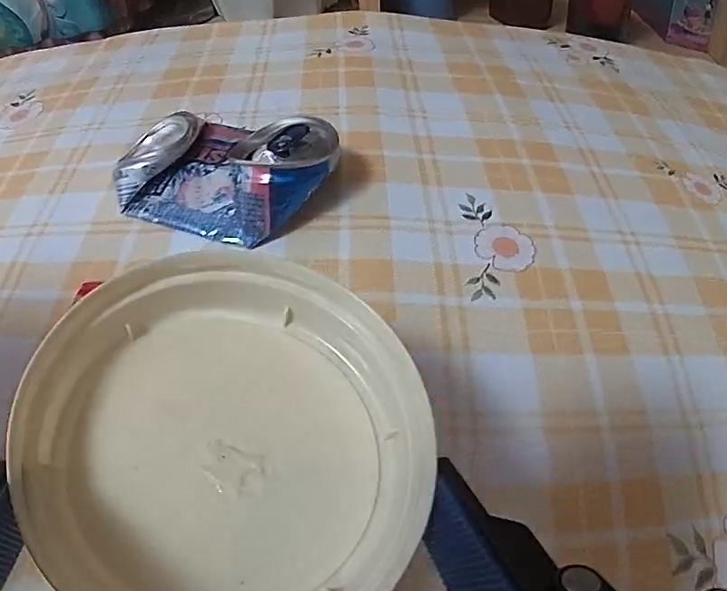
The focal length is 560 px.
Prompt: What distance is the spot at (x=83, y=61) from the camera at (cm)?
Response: 41 centimetres

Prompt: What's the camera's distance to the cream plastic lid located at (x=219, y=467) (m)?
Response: 0.11 metres

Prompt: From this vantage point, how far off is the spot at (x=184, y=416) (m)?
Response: 0.12 metres

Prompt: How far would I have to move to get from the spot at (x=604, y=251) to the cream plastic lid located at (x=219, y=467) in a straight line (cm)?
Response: 22 centimetres

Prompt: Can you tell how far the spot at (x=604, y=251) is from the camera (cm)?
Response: 26 centimetres

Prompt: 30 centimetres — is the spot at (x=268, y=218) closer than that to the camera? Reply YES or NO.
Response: YES

